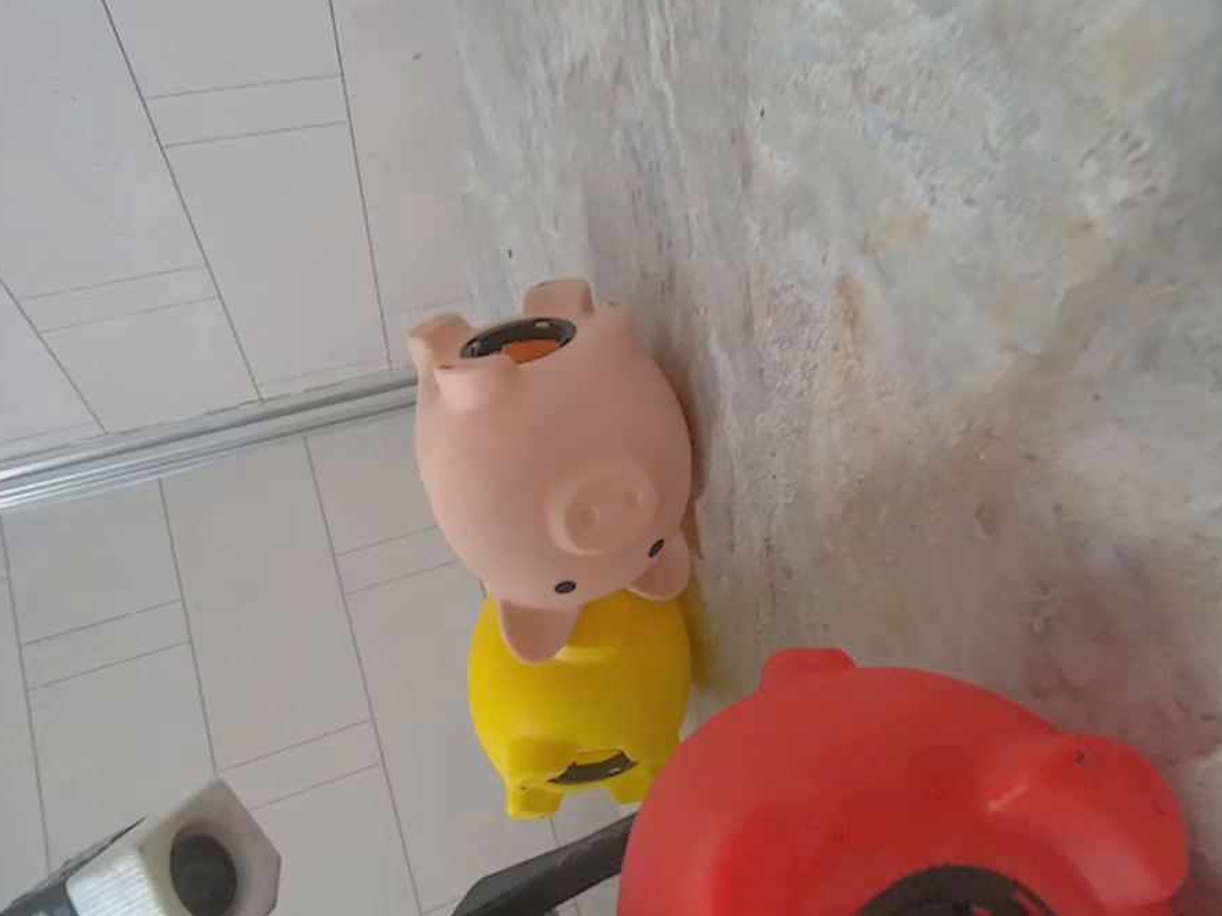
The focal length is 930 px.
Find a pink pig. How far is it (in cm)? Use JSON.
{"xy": [549, 416], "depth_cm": 31.7}
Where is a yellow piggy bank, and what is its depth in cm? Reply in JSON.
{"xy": [576, 719], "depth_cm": 38.4}
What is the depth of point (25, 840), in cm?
75.5
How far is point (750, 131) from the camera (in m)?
0.264
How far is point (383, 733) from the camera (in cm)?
82.3
